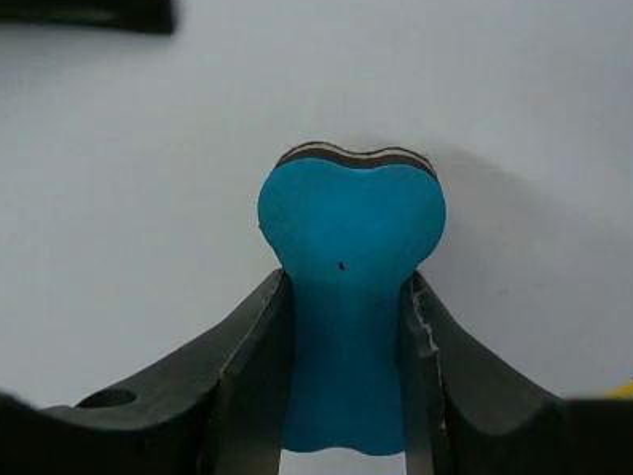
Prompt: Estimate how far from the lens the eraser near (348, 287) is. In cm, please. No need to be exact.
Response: 13 centimetres.

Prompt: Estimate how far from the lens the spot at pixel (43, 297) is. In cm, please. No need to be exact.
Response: 21 centimetres.

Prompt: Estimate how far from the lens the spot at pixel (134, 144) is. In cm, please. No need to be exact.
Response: 18 centimetres.

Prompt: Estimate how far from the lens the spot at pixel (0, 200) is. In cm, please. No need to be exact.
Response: 20 centimetres.

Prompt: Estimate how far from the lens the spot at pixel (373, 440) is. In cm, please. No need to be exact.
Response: 15 centimetres.

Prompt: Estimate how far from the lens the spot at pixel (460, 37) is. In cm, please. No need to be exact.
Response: 16 centimetres.

